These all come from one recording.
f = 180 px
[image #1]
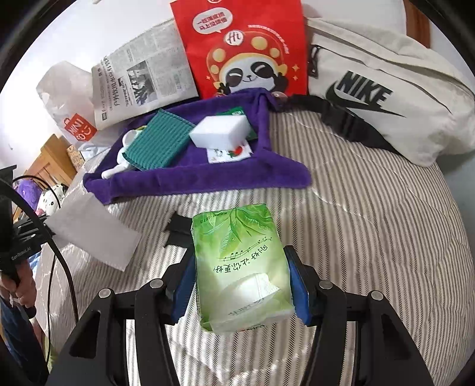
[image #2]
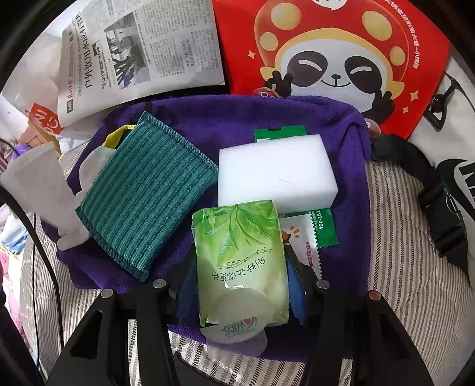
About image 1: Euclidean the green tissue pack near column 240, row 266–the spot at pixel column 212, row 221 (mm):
35
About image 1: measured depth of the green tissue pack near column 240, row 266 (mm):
95
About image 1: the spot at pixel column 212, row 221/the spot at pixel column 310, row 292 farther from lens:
spot at pixel column 212, row 221
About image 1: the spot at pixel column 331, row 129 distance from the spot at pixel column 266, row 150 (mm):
157
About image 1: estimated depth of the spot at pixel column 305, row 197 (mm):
199
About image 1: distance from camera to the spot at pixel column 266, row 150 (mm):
195
